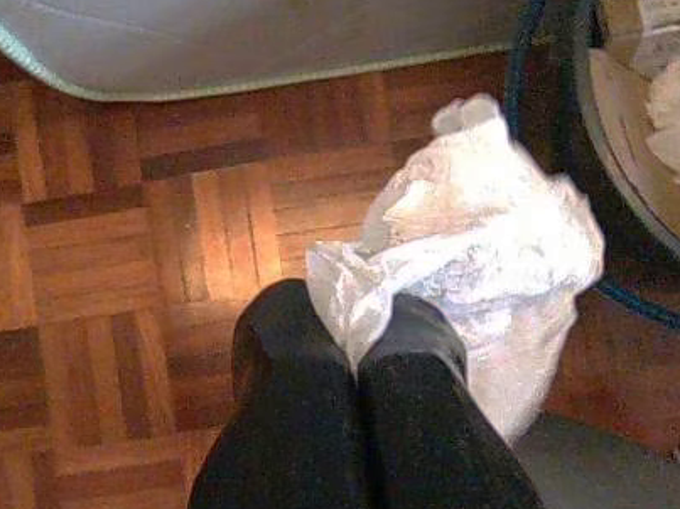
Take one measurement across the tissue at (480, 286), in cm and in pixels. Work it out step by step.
Actual size ≈ 4.4 cm
Endpoints: (379, 192), (558, 359)
Apparent size = √((558 − 379)² + (359 − 192)²) = 245 px
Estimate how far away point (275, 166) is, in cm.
65.8
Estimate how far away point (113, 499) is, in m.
0.656
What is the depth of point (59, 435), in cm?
66.2
